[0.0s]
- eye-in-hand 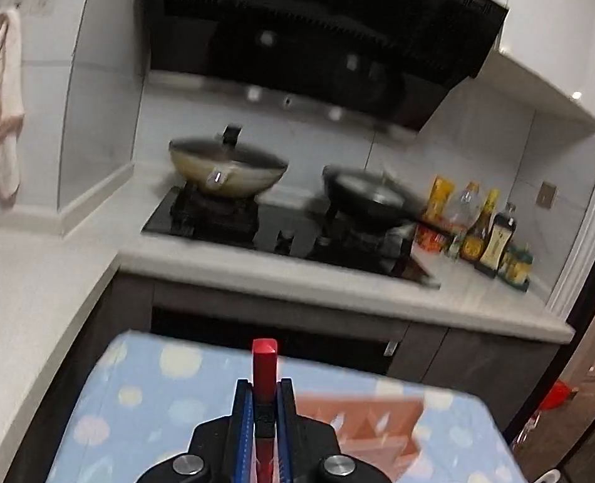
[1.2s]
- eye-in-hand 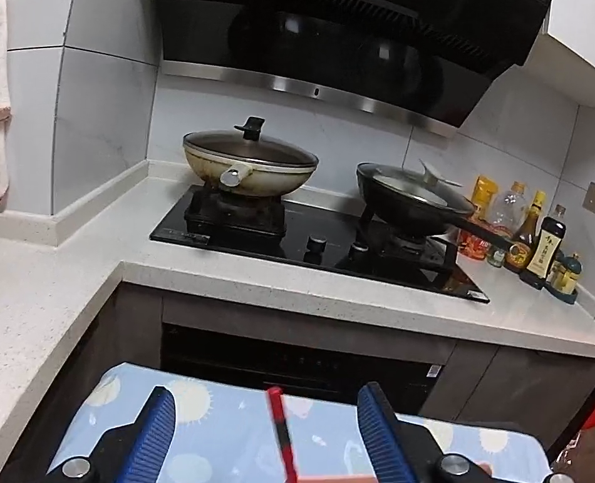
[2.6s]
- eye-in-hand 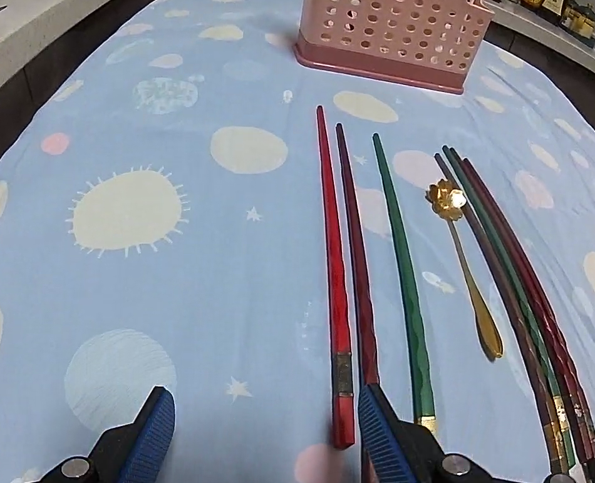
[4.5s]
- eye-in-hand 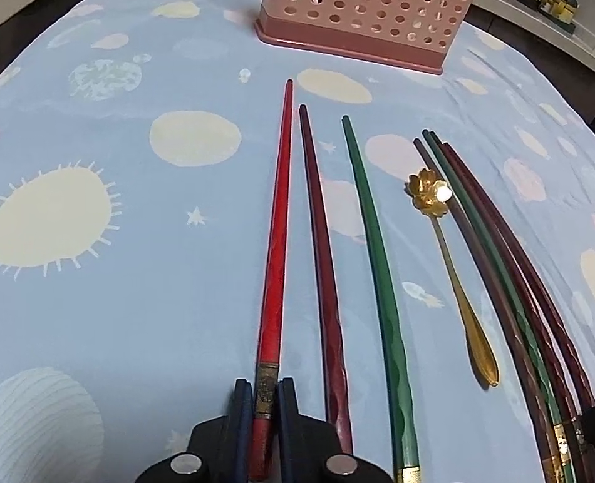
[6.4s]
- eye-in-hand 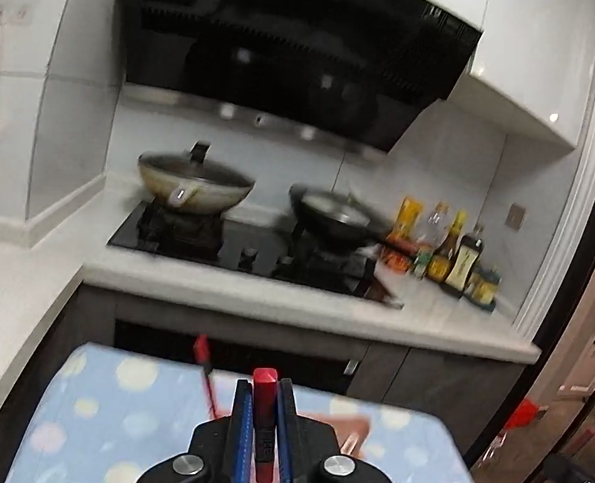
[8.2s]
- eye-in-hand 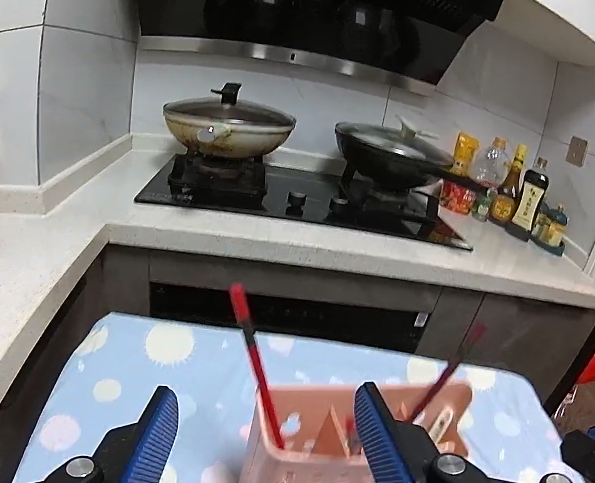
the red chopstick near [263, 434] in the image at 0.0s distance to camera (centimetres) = 11.0
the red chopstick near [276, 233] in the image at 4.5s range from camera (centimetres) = 16.6
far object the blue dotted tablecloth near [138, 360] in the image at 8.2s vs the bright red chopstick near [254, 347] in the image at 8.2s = blue dotted tablecloth
